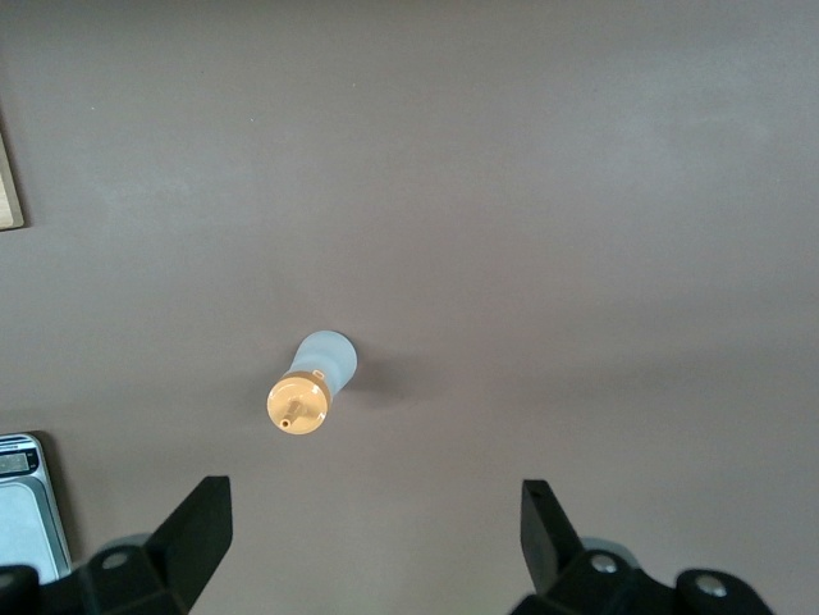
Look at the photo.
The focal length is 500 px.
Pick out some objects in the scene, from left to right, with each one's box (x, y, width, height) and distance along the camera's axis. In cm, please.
1. silver digital kitchen scale: [0, 433, 70, 151], 58.3 cm
2. light wooden board: [0, 136, 23, 95], 55.2 cm

